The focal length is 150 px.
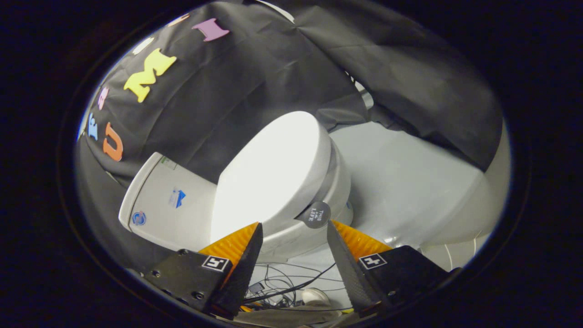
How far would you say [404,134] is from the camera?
0.581 m

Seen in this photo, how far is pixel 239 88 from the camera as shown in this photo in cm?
71.4

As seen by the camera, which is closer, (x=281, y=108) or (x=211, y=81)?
(x=211, y=81)

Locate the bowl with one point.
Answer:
[334, 191]

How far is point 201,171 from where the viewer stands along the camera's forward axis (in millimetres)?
944

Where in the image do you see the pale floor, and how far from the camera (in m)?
(410,182), 0.452 m

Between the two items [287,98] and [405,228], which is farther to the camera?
[287,98]

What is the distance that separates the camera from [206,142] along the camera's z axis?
0.838 meters

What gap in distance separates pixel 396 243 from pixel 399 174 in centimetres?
32.6

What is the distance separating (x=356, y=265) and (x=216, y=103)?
975 millimetres

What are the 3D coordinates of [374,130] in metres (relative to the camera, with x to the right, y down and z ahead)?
(0.441, -0.225, 0.719)

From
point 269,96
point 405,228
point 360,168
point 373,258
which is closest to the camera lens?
point 373,258

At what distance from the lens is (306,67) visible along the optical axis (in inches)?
25.86

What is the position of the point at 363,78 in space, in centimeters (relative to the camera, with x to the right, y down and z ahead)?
(31.8, -46.9, 51.0)

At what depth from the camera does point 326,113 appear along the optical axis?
0.913m

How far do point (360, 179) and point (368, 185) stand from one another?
0.160 ft

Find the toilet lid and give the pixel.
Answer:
[273,173]

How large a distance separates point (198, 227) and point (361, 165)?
29.12 inches

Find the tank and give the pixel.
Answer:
[164, 200]

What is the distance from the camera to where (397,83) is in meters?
0.348

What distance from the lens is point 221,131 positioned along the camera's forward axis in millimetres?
841
